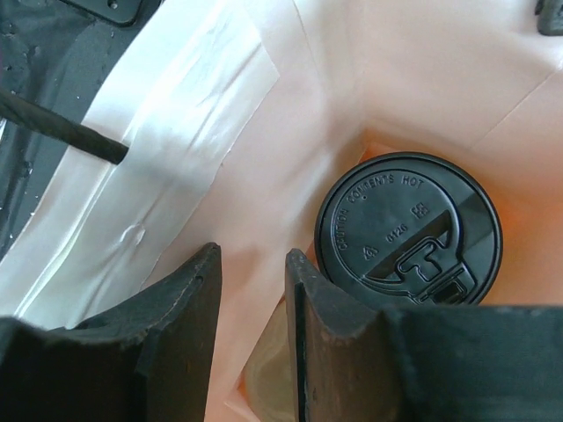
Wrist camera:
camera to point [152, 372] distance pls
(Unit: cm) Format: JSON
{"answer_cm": 6.6}

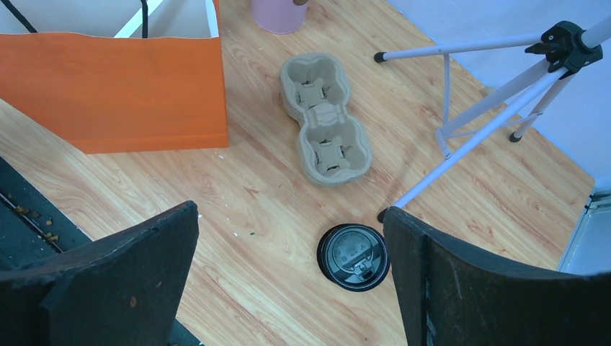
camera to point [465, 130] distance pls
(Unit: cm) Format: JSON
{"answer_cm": 61.1}

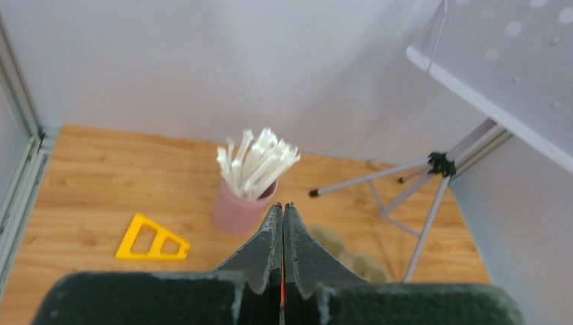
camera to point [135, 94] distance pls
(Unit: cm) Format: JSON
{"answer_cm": 69.6}

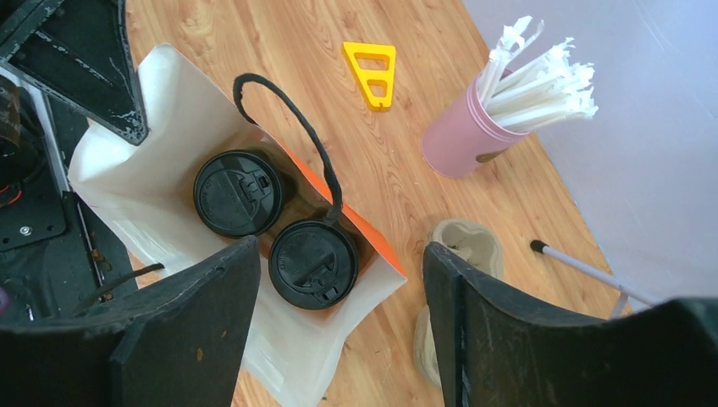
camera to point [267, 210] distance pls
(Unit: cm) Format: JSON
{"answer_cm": 36.0}

